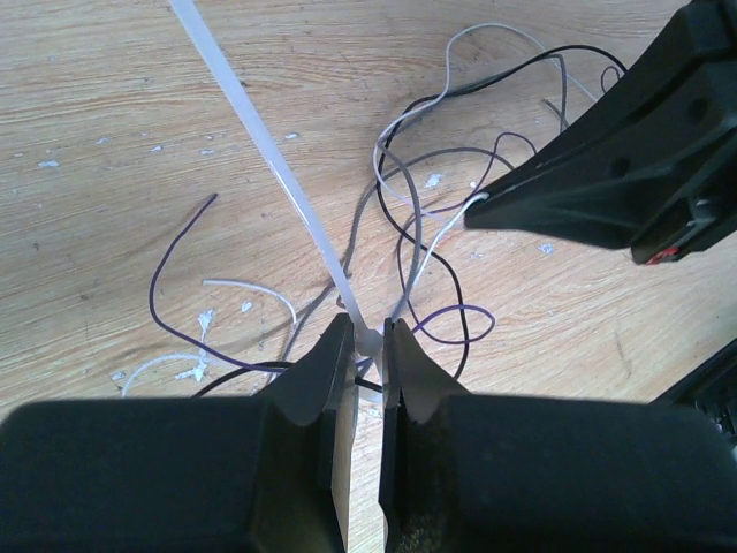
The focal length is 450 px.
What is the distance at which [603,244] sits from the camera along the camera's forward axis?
226 millimetres

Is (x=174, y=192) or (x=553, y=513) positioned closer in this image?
(x=553, y=513)

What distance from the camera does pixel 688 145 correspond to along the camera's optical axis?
150 millimetres

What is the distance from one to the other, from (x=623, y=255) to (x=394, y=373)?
1.274 feet

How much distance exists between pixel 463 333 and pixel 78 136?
0.877 feet

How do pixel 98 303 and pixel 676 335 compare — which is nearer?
pixel 98 303

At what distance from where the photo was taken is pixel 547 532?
0.03 m

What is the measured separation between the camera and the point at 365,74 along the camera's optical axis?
313 millimetres

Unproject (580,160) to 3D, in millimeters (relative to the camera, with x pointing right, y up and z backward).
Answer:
(89, 49, -189)

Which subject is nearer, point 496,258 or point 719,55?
point 719,55

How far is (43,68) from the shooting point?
23.3 centimetres

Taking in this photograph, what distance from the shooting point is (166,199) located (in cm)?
25.3

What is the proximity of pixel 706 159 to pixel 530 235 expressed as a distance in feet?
0.68

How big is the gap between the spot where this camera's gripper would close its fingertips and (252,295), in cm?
13.5

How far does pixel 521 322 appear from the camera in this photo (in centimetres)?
35.2

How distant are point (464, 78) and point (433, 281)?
162 mm

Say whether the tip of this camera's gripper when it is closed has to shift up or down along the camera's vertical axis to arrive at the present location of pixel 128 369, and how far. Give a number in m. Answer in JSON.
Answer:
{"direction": "down", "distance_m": 0.031}

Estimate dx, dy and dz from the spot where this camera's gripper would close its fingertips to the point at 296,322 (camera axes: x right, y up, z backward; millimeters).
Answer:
(-38, -9, -128)

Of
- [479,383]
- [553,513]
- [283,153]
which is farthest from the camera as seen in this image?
[479,383]

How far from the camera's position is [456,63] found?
1.138ft

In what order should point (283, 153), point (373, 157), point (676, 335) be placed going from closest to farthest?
1. point (283, 153)
2. point (373, 157)
3. point (676, 335)

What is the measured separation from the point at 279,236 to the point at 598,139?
0.589 ft

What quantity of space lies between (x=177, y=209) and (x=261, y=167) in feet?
0.18

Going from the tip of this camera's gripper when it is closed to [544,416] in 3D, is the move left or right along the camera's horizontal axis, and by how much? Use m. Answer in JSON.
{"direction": "right", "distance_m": 0.019}

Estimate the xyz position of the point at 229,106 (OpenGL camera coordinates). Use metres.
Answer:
(-0.085, 0.104, -0.272)

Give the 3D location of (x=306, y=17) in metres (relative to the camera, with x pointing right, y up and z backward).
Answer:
(-0.041, 0.173, -0.298)

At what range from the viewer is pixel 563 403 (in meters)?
0.03
